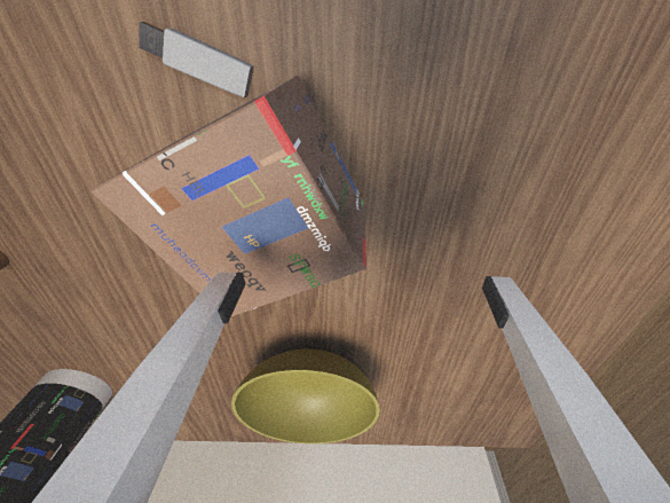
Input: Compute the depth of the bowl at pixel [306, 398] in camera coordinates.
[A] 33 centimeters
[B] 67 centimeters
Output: [A]
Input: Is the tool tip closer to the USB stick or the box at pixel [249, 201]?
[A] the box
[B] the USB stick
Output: [A]
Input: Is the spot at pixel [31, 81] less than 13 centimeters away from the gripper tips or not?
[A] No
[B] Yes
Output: [A]
